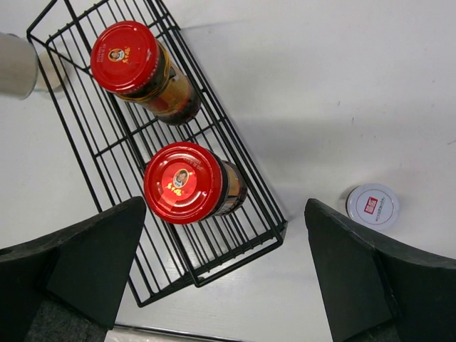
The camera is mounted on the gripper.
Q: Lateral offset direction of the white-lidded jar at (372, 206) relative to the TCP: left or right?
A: Right.
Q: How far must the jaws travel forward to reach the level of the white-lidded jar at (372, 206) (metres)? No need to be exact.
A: 0.11 metres.
